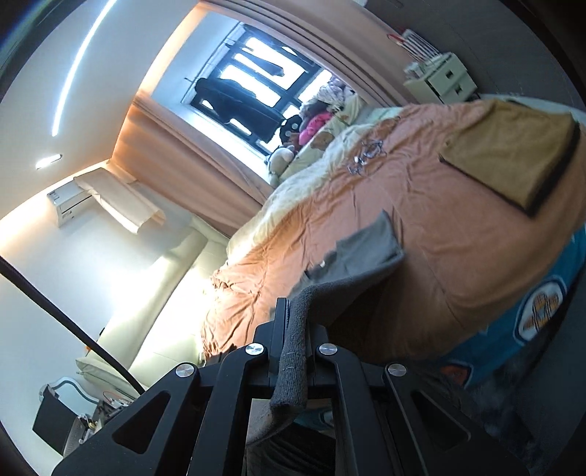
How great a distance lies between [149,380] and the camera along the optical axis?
905 mm

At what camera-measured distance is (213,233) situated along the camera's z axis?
6.693 ft

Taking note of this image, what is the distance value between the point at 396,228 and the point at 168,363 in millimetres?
1283

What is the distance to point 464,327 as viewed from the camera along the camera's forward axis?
0.250 m

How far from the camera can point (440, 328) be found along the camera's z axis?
276 millimetres

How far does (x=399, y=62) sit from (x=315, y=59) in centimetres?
64.2

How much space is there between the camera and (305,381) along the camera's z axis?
0.072 metres

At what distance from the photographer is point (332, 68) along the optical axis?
1303 millimetres

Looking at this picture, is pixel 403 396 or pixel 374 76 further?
pixel 374 76

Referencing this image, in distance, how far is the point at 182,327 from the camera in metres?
1.278

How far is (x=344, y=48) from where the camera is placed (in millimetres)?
1176

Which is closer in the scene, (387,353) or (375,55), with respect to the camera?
(387,353)

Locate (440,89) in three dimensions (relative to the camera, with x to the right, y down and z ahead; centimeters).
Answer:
(99.3, -101.8, 102.0)

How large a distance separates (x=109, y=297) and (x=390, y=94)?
2445 millimetres

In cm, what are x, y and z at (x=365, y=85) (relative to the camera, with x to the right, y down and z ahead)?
(56.3, -118.4, 136.5)

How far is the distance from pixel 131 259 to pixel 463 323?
5.963 ft

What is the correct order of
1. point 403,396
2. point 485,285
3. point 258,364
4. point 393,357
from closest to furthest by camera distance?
point 403,396 < point 258,364 < point 485,285 < point 393,357

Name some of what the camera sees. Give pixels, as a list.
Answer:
- window [256,88]
- single orange bedspread [457,234]
- folded mustard garment [509,146]
